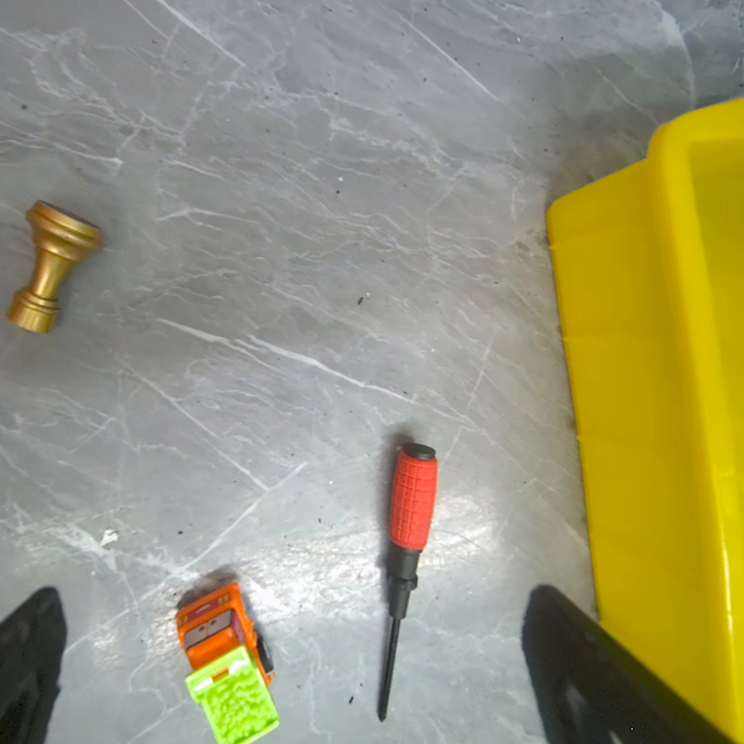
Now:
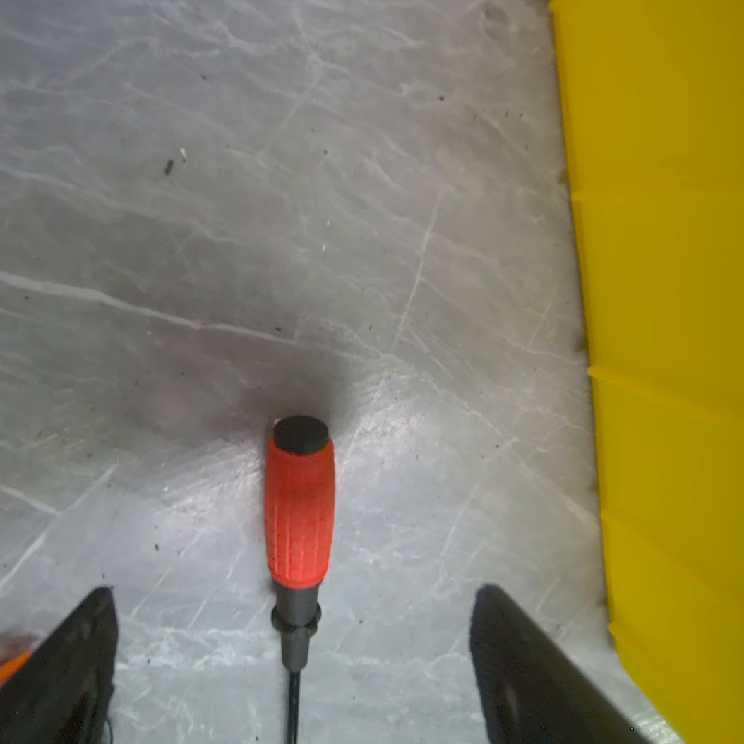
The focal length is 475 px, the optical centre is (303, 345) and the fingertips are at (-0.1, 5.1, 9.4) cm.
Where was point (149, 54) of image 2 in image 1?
[358, 248]
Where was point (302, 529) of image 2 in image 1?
[418, 507]
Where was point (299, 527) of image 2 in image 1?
[417, 505]
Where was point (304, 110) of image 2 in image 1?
[429, 281]
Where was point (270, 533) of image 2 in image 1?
[393, 514]
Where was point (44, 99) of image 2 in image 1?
[307, 262]
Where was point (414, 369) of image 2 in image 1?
[477, 426]
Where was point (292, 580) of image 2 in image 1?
[408, 542]
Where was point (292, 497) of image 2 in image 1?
[415, 485]
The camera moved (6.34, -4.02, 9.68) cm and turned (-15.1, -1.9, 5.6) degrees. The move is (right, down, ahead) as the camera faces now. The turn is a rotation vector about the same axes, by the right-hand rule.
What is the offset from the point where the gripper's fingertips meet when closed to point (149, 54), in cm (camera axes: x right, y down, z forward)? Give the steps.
Match in image 1: (358, 248)
Lens distortion: small
Without the rotation = (358, 248) rotated by (15.1, 1.9, -5.6) degrees = (363, 100)
Shift in x = 363 − 149 = 214 px
Pixels from centre = 363 − 303 = 60 px
Depth = (focal length × move right − pixels from centre × move ahead) ÷ shift = (475 × 6.34 − 60 × 9.68) ÷ 214 = (3011.5 − 580.8) ÷ 214 = 2430.7 ÷ 214 = 11.4 cm
Right of the camera ≈ -3.7 cm
Down from the camera ≈ -6.5 cm
Offset = (right, down, depth) − fingertips = (-3.7, -6.5, 11.4) − (-0.1, 5.1, 9.4) = (-3.6, -11.6, 2.0) cm
Would closing now pinch that exact spot? no
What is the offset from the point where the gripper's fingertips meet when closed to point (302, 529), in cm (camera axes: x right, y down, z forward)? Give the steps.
Match in image 1: (418, 507)
Lens distortion: small
Without the rotation = (418, 507) rotated by (15.1, 1.9, -5.6) degrees = (438, 365)
Shift in y = 365 − 529 = -164 px
Pixels from centre = 365 − 345 = 20 px
Depth = (focal length × move down − pixels from centre × move ahead) ÷ shift = (475 × (-4.02) − 20 × 9.68) ÷ (-164) = (-1909.5 − 193.6) ÷ (-164) = -2103.1 ÷ (-164) = 12.8 cm
Right of the camera ≈ 0.0 cm
Down from the camera ≈ 4.7 cm
Offset = (right, down, depth) − fingertips = (0.0, 4.7, 12.8) − (-0.1, 5.1, 9.4) = (0.1, -0.4, 3.4) cm
Would closing now pinch that exact spot? no
